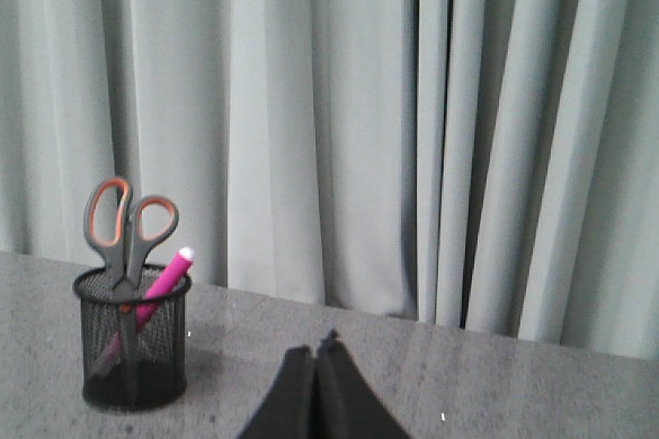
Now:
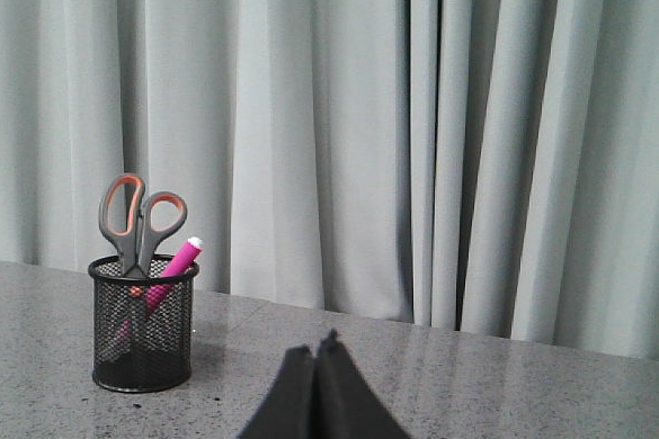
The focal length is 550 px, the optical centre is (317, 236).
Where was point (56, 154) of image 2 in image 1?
[44, 140]
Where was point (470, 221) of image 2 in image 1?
[478, 214]
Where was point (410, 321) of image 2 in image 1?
[414, 317]
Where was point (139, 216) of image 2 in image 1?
[127, 223]
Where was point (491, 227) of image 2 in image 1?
[500, 222]
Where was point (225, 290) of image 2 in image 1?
[223, 283]
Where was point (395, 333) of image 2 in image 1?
[399, 333]
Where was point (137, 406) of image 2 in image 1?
[129, 429]
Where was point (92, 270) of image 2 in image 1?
[78, 287]
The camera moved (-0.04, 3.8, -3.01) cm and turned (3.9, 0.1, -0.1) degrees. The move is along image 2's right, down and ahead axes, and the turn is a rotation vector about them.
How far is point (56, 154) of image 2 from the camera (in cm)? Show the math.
In image 1: (44, 140)
Lens distortion: small
Without the rotation = (44, 140) rotated by (-3.9, -0.1, 0.1) degrees = (46, 178)
Disparity in y = 178 - 154 = 24 px
Pixels from centre = 178 - 236 = -58 px
Depth = (focal length · move down - pixels from centre · move ahead) / disparity = (550 · 3.8 - (-58) · (-3.01)) / 24 = (2090 - 174.58) / 24 = 1915.42 / 24 = 79.8 cm
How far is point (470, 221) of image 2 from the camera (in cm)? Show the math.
In image 1: (478, 214)
Lens distortion: small
Without the rotation = (478, 214) rotated by (-3.9, -0.1, 0.1) degrees = (477, 252)
Disparity in y = 252 - 221 = 31 px
Pixels from centre = 252 - 236 = 16 px
Depth = (focal length · move down - pixels from centre · move ahead) / disparity = (550 · 3.8 - 16 · (-3.01)) / 31 = (2090 - (-48.16)) / 31 = 2138.16 / 31 = 69.0 cm
